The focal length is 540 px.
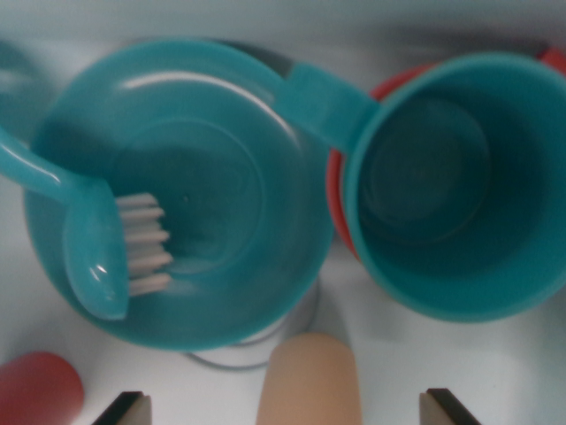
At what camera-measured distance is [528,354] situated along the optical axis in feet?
0.58

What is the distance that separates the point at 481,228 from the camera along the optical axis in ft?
0.50

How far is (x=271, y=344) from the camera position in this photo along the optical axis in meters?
0.19

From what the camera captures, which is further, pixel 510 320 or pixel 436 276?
pixel 510 320

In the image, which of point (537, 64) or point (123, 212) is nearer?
point (537, 64)

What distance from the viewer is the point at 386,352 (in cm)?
18.7

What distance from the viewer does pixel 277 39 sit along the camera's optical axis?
0.533 ft

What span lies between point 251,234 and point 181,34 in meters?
0.07

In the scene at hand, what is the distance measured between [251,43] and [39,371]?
125 millimetres

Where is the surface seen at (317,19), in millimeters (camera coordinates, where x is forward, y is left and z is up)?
(143, -8, 52)

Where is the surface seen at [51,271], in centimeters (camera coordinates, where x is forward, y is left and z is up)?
(17.3, 7.5, -1.7)

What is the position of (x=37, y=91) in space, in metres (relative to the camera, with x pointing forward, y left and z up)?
(0.178, 0.081, 0.042)

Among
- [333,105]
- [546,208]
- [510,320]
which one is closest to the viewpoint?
[333,105]

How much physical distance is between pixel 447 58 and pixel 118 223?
0.361 feet

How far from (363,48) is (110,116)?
0.08 metres

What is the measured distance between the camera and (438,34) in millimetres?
153

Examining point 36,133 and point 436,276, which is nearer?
point 436,276

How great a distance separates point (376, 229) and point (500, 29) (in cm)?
6.4

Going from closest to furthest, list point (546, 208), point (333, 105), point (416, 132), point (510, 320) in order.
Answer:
point (333, 105) < point (546, 208) < point (416, 132) < point (510, 320)

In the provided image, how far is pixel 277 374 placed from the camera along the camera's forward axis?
162 mm

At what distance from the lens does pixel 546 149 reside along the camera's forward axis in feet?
0.43

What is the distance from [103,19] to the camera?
15.1 cm
